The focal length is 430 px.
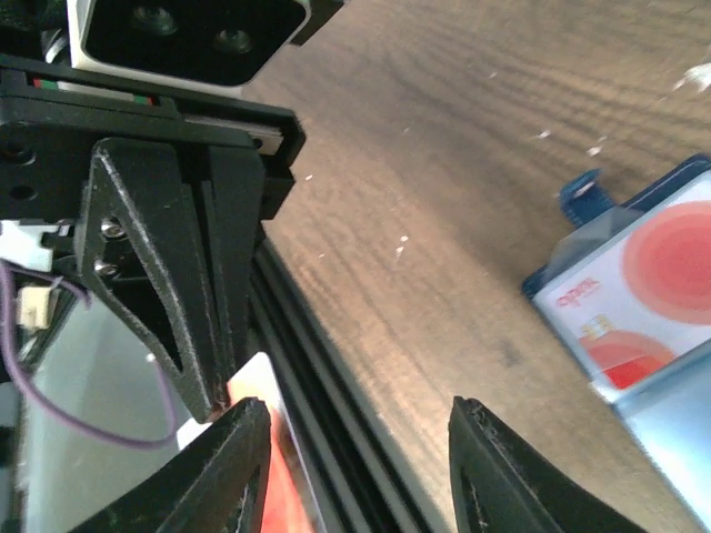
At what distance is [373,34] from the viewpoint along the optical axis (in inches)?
15.99

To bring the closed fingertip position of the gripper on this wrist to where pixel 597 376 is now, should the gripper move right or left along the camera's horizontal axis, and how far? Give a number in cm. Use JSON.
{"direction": "right", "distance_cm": 10.8}

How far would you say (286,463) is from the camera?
0.318 ft

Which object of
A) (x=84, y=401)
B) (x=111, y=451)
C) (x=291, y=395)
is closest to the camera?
(x=291, y=395)

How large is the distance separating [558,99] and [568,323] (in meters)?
0.14

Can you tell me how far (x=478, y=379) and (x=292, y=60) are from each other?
41.8cm

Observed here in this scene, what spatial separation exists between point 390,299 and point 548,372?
0.371 feet

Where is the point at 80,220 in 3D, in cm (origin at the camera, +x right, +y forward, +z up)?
(-9.0, 14.1, 1.5)

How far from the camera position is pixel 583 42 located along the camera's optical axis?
26.1 centimetres

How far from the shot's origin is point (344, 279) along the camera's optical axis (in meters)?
0.33

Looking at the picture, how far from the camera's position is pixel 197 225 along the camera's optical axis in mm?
124

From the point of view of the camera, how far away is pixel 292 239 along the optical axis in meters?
0.39

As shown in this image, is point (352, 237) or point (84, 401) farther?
point (84, 401)

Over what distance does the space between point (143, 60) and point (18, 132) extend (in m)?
0.04

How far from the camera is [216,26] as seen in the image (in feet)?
0.35

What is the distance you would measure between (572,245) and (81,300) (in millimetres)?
762

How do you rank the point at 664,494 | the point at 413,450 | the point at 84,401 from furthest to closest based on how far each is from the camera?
the point at 84,401 > the point at 413,450 > the point at 664,494

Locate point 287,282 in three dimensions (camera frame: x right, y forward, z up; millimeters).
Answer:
(-57, 378, -14)

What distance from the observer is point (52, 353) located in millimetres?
743

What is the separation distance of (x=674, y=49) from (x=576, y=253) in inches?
4.84

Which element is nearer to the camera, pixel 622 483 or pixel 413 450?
pixel 622 483

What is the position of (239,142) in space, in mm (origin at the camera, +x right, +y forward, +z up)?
(-37, 140, 40)

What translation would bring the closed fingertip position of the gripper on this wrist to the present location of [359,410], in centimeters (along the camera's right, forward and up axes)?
(0.2, 19.1, -6.1)

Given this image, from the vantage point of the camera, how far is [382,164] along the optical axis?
344mm

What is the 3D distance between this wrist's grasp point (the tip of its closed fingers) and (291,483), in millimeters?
21

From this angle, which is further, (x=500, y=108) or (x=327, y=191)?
(x=327, y=191)

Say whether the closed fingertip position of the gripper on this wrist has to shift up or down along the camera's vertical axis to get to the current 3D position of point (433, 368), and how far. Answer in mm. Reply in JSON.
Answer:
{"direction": "down", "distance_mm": 27}
